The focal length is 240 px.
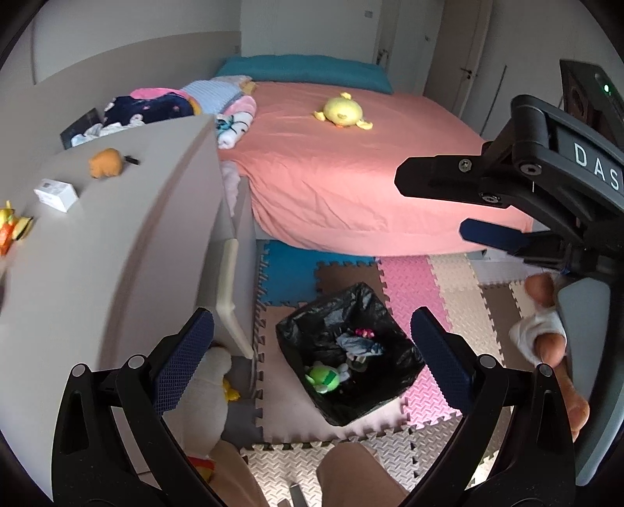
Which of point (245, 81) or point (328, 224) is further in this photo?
point (245, 81)

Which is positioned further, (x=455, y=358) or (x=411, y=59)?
(x=411, y=59)

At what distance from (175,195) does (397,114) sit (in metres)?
1.374

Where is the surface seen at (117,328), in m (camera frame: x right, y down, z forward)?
(-0.139, 0.057, 0.124)

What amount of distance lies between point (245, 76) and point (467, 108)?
2197mm

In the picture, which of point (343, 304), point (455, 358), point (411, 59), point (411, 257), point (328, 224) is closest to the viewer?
point (455, 358)

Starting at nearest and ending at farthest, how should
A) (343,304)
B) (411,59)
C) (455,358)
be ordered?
(455,358), (343,304), (411,59)

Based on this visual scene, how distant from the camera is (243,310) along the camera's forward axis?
678 millimetres

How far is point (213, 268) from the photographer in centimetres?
51.0

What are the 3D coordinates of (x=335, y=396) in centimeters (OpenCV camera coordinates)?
(7.6, 45.6, 65.3)

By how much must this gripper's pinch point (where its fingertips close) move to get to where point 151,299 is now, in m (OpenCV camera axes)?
(-0.148, 0.010, 0.053)

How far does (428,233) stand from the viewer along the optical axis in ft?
3.154

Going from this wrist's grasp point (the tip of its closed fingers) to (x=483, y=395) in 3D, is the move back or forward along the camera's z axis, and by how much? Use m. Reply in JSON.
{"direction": "back", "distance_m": 0.084}

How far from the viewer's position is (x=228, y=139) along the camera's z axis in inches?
28.47

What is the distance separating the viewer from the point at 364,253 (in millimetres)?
1025

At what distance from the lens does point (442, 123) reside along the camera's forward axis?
1229mm

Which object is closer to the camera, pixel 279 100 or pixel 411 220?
pixel 411 220

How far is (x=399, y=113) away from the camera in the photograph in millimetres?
1200

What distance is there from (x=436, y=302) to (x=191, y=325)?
3.559ft

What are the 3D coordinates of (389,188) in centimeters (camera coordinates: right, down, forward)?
(27.4, -22.1, 80.3)

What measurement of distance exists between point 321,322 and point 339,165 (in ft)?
1.694

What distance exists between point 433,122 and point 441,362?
157.5 cm

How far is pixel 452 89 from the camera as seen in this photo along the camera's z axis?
1.914 metres

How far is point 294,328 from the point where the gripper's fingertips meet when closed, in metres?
0.570

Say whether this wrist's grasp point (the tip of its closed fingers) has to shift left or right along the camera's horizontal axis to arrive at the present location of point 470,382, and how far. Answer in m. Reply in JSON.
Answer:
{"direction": "right", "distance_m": 0.051}

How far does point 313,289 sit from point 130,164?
0.836 metres

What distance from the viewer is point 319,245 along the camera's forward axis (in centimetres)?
97.0
